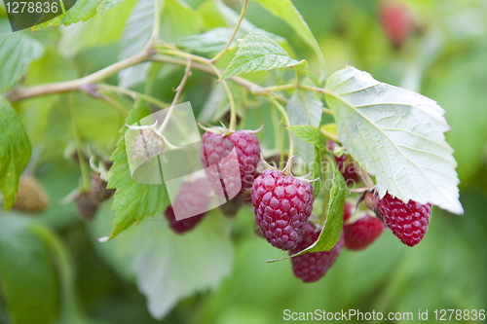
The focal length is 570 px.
**Question:** How far away from the viewer does the thin twig near (177, 94) sit, in metres? Number only.
**Answer:** 0.170

**Question:** The large pale green leaf near (395, 137) is how far from the camera, in metres? Number only.
**Answer:** 0.162

**Question:** In this image, is pixel (401, 168) over 0.09 meters away from the camera? (Y/N)
**Answer:** Y

**Question:** How far is pixel (127, 159) from me, looking through this camera, in metres? Number only.
**Answer:** 0.172

**Question:** 0.09 meters: is the ripe red raspberry near (281, 207) farther than that from the camera? (Y/N)
**Answer:** Y

**Question:** is pixel (296, 215) closer than 0.08 meters to the camera
(Y/N)
**Answer:** N

